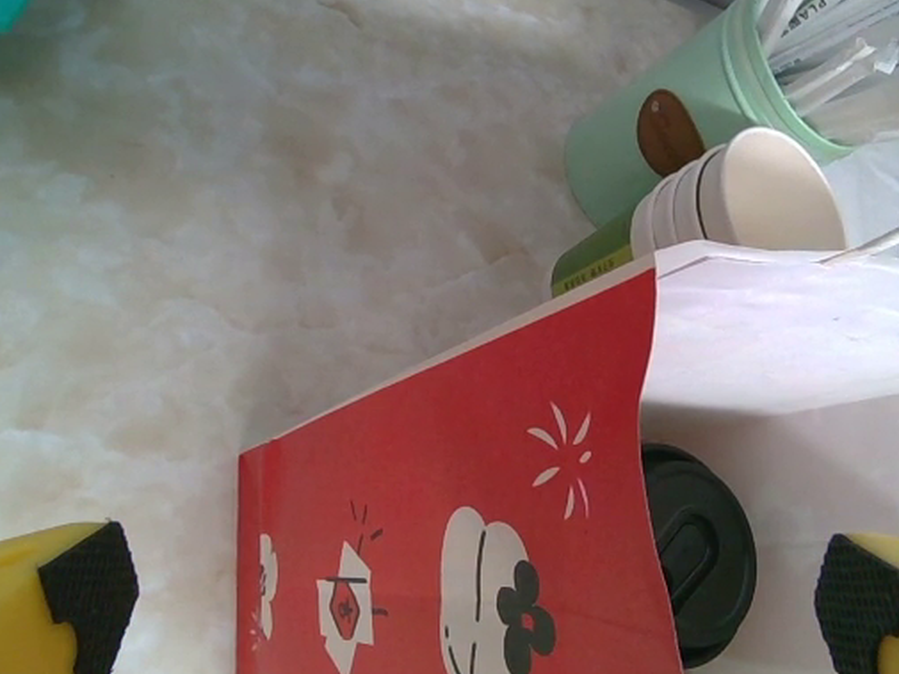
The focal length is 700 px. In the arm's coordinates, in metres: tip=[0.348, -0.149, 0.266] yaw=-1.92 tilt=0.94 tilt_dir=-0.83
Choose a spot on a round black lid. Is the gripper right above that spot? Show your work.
Round black lid: at (705, 543)
Going straight down, the gripper lands at: (159, 558)
Gap right in the picture ≈ 0.189 m
Gap up in the picture ≈ 0.007 m
Picture right, in the arm's axes = (cos(yaw), sin(yaw)) = (cos(-1.92), sin(-1.92)) = (-0.342, -0.940)
Picture up, in the arm's axes = (-sin(yaw), cos(yaw)) = (0.940, -0.342)
Move = gap right × picture right + gap up × picture up = 0.189 × (-0.342, -0.940) + 0.007 × (0.940, -0.342) = (-0.058, -0.180) m
Target = tip + move = (0.348, -0.149) + (-0.058, -0.180) = (0.290, -0.329) m
Distance to move = √((-0.058)² + (-0.180)²) = 0.189 m
Lined up (within 0.02 m)? 0.189 ≥ 0.02, so no
